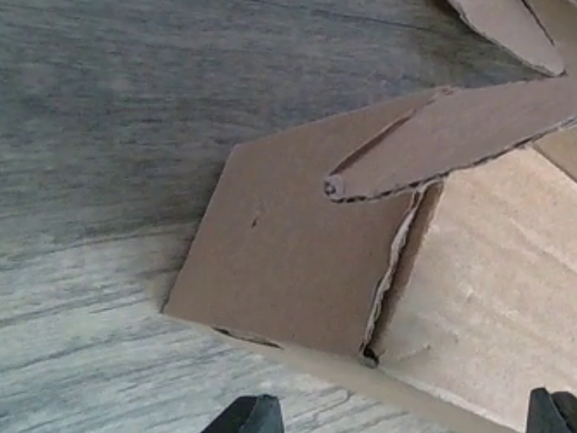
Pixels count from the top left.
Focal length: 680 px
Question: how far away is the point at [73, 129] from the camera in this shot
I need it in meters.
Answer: 0.180 m.

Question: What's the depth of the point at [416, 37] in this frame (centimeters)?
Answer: 24.3 cm.

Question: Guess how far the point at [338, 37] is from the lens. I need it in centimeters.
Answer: 22.4 cm.

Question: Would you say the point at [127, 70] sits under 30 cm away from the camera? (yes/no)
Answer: Yes.

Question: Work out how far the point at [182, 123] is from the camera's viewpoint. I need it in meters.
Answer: 0.194 m.

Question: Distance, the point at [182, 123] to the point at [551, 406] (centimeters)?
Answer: 13.6 cm.

